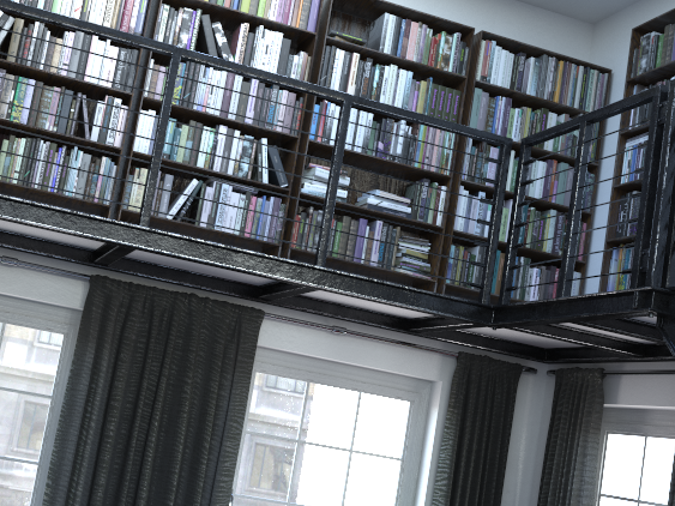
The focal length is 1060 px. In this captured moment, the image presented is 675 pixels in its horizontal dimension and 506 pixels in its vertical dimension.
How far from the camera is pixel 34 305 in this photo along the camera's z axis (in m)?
5.36

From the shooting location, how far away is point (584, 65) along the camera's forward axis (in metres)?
6.33

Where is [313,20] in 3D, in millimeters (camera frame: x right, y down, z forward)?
(-132, -1233, 5707)

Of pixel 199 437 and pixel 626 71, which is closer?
pixel 199 437

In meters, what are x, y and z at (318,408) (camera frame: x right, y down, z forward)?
(-0.11, 0.86, 5.91)

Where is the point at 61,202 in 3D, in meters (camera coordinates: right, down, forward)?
(-1.38, -0.26, 5.21)

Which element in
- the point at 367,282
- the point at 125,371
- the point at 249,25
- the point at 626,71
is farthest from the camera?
the point at 626,71

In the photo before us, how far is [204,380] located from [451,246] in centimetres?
153

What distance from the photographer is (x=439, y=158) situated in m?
5.88

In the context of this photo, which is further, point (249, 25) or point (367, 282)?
point (249, 25)

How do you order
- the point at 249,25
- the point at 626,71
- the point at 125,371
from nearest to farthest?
the point at 125,371 < the point at 249,25 < the point at 626,71

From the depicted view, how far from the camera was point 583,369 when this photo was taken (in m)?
5.84

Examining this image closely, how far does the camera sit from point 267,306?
5.71 meters

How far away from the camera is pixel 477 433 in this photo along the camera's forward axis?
601cm

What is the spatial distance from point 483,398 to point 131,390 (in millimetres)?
2005

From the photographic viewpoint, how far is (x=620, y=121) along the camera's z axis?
5.69 meters

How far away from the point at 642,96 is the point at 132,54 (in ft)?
8.00

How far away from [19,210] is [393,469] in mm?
2739

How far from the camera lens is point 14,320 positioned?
5.31m

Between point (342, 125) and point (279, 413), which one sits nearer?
point (342, 125)

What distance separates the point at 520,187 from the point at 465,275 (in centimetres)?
82

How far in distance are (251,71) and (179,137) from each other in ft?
2.31

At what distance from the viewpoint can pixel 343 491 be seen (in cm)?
590
